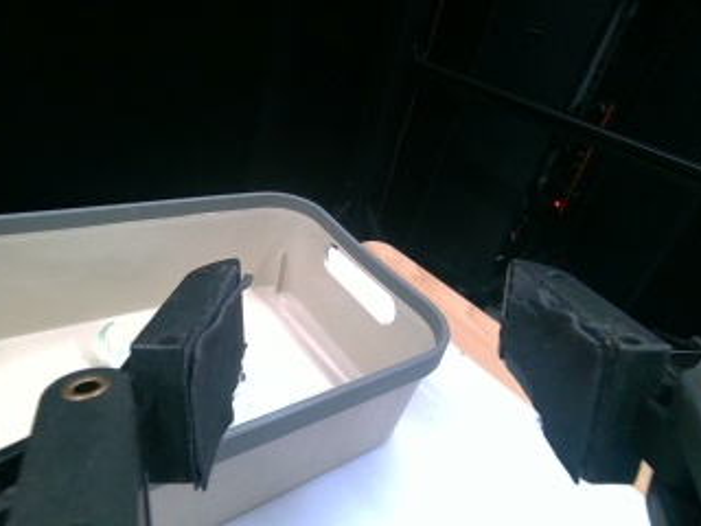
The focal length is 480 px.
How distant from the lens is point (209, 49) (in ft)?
3.354

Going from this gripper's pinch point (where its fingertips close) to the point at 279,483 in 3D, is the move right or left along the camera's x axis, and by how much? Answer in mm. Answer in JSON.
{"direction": "left", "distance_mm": 42}

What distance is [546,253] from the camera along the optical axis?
6.483ft

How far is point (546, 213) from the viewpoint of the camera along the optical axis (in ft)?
6.195

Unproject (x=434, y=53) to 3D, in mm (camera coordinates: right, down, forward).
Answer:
(231, -577, 1316)

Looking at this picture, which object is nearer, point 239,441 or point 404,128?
point 239,441

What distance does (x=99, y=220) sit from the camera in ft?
0.991

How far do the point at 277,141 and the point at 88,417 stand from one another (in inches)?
49.93

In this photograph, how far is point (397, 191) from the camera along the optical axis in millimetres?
1497

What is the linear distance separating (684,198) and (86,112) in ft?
5.066

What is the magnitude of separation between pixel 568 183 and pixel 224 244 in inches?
71.41

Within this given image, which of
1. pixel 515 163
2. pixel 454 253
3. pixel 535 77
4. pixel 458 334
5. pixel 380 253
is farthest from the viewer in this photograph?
pixel 454 253

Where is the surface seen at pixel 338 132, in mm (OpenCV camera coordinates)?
(-36, -378, 1379)

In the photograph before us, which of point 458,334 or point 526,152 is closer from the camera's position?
point 458,334

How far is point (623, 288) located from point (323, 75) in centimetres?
116.3

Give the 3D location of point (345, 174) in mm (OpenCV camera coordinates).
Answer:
(-18, -276, 1484)

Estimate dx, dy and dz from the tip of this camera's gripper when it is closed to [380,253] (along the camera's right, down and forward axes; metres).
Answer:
(0.030, -0.018, 0.446)

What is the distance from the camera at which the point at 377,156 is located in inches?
56.48

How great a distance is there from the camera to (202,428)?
0.235 feet

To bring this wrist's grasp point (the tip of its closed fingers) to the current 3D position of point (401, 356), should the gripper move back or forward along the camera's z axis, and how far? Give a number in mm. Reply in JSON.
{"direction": "forward", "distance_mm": 203}

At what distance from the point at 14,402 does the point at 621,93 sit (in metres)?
1.951

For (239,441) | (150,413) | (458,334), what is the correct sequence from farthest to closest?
(458,334) > (239,441) > (150,413)

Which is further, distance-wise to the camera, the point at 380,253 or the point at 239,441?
the point at 380,253

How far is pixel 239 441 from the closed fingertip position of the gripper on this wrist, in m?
0.113

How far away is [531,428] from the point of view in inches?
13.88

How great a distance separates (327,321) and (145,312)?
0.457 ft

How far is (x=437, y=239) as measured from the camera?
1.538 m
